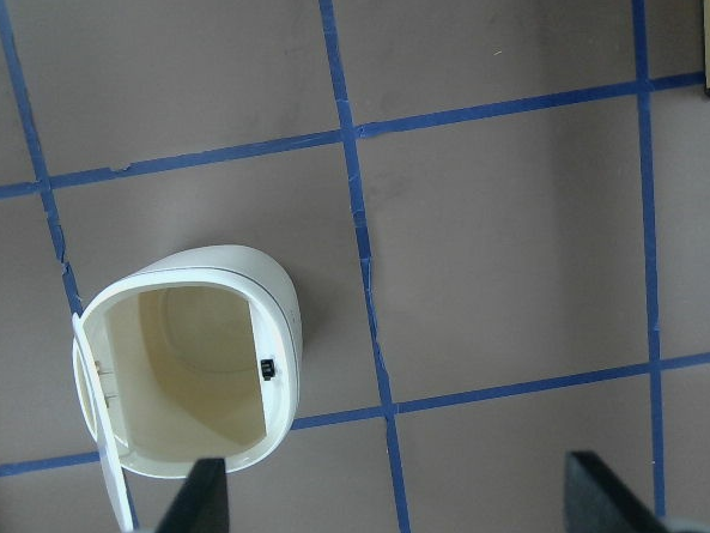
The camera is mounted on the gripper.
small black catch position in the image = (267, 369)
